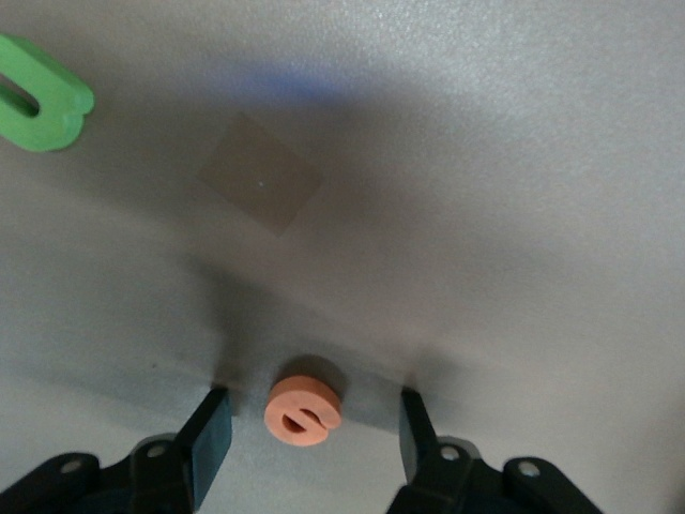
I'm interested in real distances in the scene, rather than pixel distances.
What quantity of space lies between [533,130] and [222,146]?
0.290 ft

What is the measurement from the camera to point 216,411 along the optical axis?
0.458ft

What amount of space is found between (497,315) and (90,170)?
0.442ft

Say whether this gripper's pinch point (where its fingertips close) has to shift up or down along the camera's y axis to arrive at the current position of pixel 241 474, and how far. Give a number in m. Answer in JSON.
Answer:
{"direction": "down", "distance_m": 0.027}

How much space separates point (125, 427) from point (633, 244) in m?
0.19

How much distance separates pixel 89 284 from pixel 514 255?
137 mm

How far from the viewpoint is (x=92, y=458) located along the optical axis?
10.9cm

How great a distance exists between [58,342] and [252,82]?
11.1 centimetres

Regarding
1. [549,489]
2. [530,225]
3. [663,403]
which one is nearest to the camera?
[549,489]

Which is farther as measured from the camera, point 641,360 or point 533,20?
point 641,360

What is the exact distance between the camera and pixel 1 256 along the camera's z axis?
0.429 feet

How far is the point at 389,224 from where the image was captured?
127mm

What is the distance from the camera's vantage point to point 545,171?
121mm

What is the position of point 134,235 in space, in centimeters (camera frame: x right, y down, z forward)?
(-6.6, -0.7, 12.8)

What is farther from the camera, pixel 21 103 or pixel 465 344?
pixel 465 344

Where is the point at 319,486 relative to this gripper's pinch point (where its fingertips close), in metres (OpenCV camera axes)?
(0.000, 0.033, 0.004)

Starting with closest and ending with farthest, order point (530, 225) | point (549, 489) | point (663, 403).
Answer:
point (549, 489) < point (530, 225) < point (663, 403)

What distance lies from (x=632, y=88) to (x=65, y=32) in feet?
0.50

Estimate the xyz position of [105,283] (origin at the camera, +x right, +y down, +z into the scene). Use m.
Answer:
(-0.078, 0.008, 0.134)

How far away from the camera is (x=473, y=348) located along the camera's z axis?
143mm

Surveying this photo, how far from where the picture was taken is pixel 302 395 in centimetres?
14.1

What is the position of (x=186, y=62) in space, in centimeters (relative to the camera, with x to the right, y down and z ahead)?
(-4.2, -5.3, 11.0)

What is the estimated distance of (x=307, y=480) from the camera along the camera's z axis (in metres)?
0.17

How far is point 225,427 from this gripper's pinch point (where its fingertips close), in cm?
3.6

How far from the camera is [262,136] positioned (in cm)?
11.7

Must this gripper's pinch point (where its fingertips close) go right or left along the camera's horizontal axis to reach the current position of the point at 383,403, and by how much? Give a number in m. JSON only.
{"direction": "right", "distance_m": 0.025}
